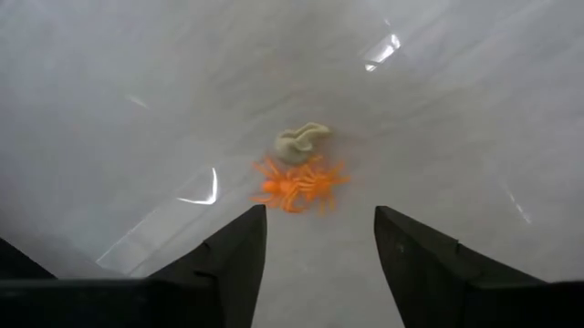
Quick check: is the tan skull more than 0.03 m off the gripper's aim line? Reply YES or NO.
NO
Can you tell me whether moving the gripper 0.02 m forward would bring its fingertips beyond the tan skull? Reply YES or NO.
NO
